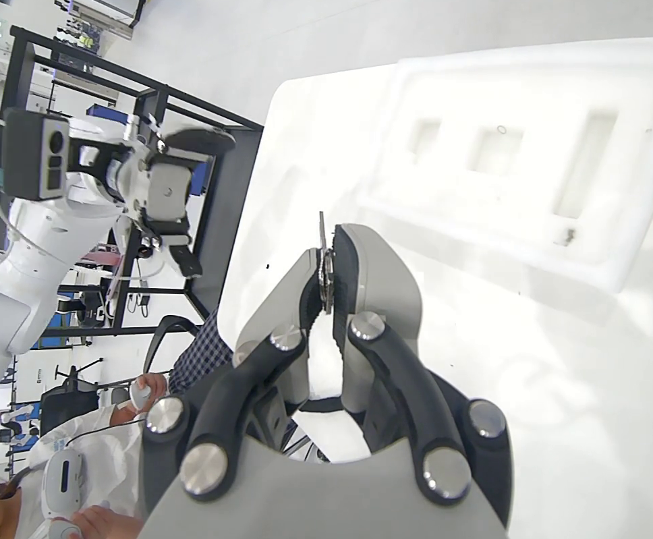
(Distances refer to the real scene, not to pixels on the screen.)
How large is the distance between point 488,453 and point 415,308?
41 mm

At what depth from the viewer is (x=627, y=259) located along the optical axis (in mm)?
233

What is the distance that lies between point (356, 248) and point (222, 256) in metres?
1.193

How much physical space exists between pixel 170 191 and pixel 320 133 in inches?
13.35

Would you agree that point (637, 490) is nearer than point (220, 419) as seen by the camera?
No

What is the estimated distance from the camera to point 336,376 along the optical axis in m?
0.506

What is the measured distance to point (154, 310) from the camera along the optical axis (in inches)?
124.68

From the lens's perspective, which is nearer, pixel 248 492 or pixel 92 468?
pixel 248 492

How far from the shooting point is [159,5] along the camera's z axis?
13.334 ft

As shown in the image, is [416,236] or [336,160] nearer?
[416,236]

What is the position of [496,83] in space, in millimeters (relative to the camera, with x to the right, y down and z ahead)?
(182, -200, 319)

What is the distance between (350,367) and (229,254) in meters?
1.155

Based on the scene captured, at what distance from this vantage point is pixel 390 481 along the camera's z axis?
2.36 inches

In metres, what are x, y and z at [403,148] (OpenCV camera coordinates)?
(0.097, -0.157, 0.404)

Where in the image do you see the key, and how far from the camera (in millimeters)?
[324,266], 113 millimeters

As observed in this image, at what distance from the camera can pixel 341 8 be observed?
4.702 feet

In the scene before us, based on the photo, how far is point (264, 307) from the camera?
0.330ft

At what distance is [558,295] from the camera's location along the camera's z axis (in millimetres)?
302
